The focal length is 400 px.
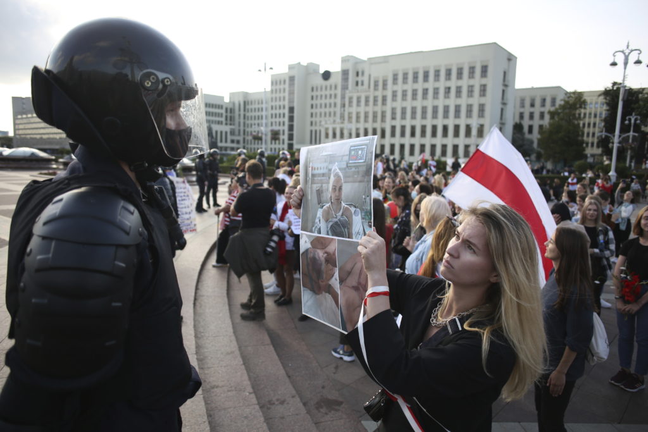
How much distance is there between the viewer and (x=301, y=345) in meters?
4.75

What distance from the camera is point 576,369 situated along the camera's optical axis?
9.48ft

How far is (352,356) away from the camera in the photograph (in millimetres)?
4457

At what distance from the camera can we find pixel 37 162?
24.8m

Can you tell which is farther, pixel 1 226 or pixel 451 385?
pixel 1 226

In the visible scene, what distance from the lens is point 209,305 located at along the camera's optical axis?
5.38 meters

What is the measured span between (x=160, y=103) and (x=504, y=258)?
1395 mm

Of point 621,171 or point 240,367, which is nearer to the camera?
point 240,367

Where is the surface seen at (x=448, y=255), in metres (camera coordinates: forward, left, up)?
(1.76, -0.54, -0.17)

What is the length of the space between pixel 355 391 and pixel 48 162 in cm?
2854

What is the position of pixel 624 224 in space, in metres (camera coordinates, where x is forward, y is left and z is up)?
(8.91, -6.65, -0.20)

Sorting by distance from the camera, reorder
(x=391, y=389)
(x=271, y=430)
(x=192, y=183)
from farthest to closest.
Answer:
1. (x=192, y=183)
2. (x=271, y=430)
3. (x=391, y=389)

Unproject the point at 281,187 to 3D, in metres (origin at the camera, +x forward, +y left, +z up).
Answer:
(6.88, 0.72, 0.49)

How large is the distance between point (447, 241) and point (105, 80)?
2858 mm

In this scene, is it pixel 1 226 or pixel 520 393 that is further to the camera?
pixel 1 226

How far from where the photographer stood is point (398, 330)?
1460 millimetres

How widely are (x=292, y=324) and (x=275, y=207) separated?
1720mm

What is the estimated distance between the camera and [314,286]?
195 centimetres

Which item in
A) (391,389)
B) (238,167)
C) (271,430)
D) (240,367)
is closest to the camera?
(391,389)

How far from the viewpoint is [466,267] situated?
5.50ft

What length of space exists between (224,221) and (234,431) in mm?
4796

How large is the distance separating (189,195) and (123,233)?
18.6 ft

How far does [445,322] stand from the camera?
1.68 metres
